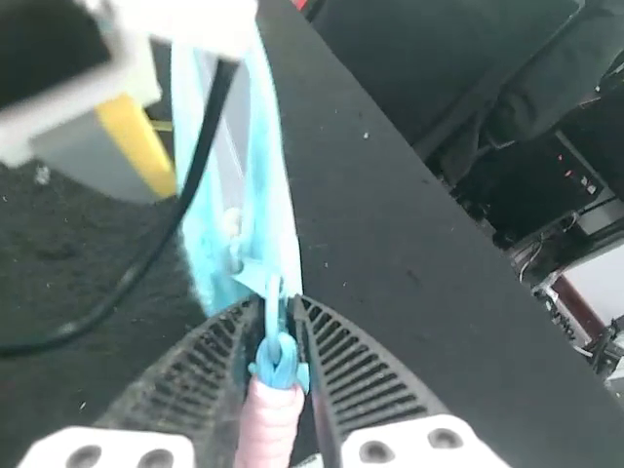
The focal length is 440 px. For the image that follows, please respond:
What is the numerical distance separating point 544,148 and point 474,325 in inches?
42.78

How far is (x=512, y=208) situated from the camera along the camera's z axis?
141.1 cm

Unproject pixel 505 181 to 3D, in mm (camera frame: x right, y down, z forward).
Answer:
(580, -166, 1387)

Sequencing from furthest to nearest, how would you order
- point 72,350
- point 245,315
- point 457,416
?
point 457,416 → point 72,350 → point 245,315

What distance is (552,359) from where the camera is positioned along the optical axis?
41.4cm

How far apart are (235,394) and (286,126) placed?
1.065 ft

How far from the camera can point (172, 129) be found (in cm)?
34.2

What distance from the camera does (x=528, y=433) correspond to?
0.362 meters

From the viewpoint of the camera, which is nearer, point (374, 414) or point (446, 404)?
point (374, 414)

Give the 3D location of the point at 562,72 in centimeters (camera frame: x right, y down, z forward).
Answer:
(36.7, -24.6, 67.1)

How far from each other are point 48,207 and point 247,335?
0.221 m

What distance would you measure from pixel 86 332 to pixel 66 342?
1.1 centimetres

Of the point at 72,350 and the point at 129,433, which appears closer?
the point at 129,433

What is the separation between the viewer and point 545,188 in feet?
4.364

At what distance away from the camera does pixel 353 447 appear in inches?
2.96

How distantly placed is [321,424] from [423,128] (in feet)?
2.389

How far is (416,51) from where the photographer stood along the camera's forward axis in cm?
69.3

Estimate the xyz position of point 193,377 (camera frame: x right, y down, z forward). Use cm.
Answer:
(-2.7, 3.1, 9.4)

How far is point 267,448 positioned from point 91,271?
0.190 metres

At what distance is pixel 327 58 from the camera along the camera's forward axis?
0.470 m

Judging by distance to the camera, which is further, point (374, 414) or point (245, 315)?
point (245, 315)

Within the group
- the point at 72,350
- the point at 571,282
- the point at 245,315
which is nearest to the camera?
the point at 245,315

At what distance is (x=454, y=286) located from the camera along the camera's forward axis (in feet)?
1.312
